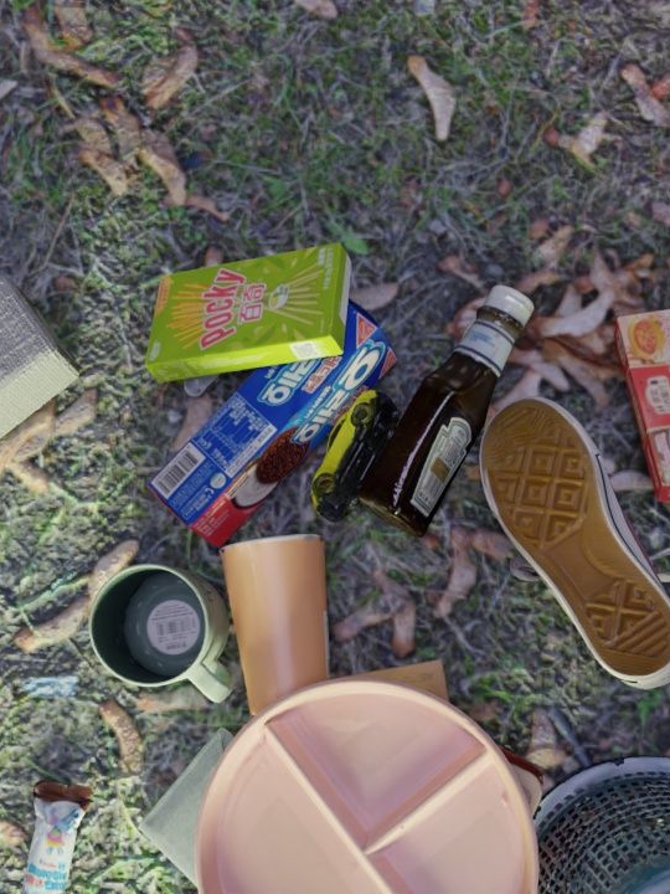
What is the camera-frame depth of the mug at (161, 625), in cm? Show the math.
Edge pixels: (88, 632), (230, 632)
Actual size across the view ≈ 10.2 cm
Size in the image = 230 − 88 = 142 px
Focal length ≈ 1140 px
Distance from the camera = focal length × actual size / size in the image = 1140 × 10.2 / 142 = 81.9 cm
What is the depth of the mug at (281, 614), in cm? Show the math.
Edge pixels: (265, 538), (291, 694)
Actual size across the view ≈ 11.5 cm
Size in the image = √((291 − 265)² + (694 − 538)²) = 158 px
Distance from the camera = focal length × actual size / size in the image = 1140 × 11.5 / 158 = 83.0 cm
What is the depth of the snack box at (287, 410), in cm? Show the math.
Edge pixels: (372, 316), (180, 520)
Actual size across the view ≈ 21.1 cm
Size in the image = √((372 − 180)² + (520 − 316)²) = 280 px
Distance from the camera = focal length × actual size / size in the image = 1140 × 21.1 / 280 = 85.9 cm
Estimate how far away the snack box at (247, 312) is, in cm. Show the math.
Edge pixels: (151, 328), (348, 298)
Actual size across the view ≈ 15.0 cm
Size in the image = √((348 − 151)² + (328 − 298)²) = 199 px
Distance from the camera = focal length × actual size / size in the image = 1140 × 15.0 / 199 = 85.9 cm
